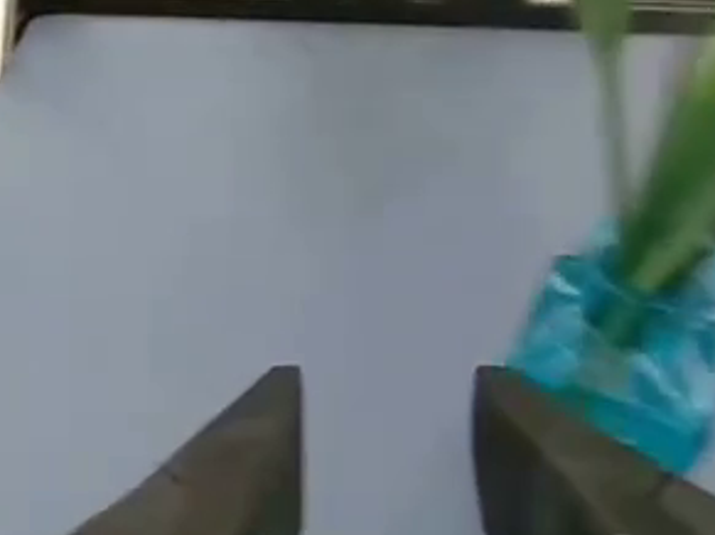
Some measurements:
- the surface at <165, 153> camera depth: 50.0 cm
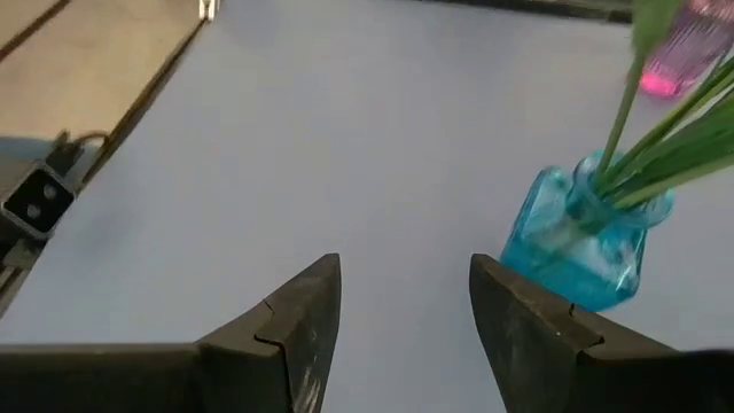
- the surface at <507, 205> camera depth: 32.5 cm
